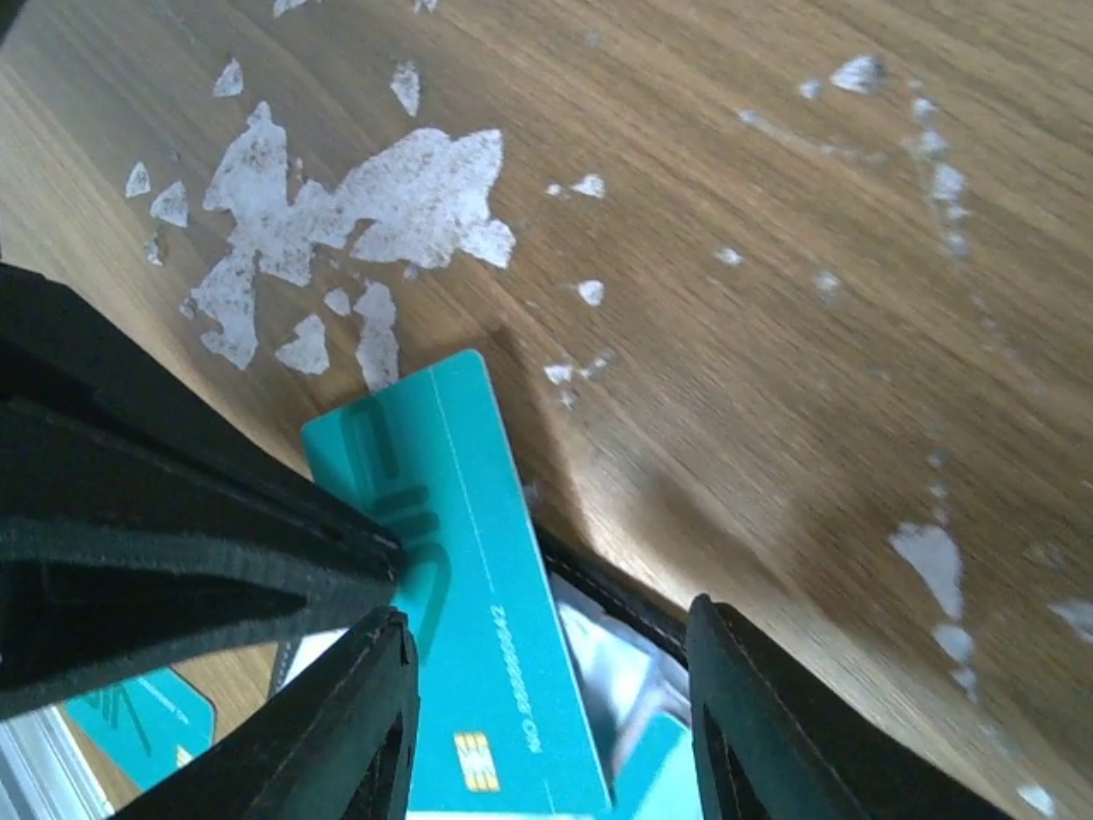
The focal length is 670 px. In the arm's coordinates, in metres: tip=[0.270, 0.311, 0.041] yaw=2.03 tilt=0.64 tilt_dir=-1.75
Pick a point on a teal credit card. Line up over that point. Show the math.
Teal credit card: pixel (415, 453)
Spot straight below the gripper: (633, 582)
Offset right in the image ≈ -0.043 m
Offset up in the image ≈ 0.021 m
Image right, in the arm's axes = (cos(yaw), sin(yaw)) = (cos(2.03), sin(2.03)) = (-0.443, 0.896)
Image up, in the arm's axes = (-sin(yaw), cos(yaw)) = (-0.896, -0.443)
Move = offset right × image right + offset up × image up = -0.043 × (-0.443, 0.896) + 0.021 × (-0.896, -0.443) = (0.000, -0.048) m
New position = tip + move = (0.270, 0.311) + (0.000, -0.048) = (0.270, 0.263) m
Distance to move = √(0.000² + (-0.048)²) = 0.048 m
Lined up before moving (within 0.02 m)? 0.048 ≥ 0.02, so no
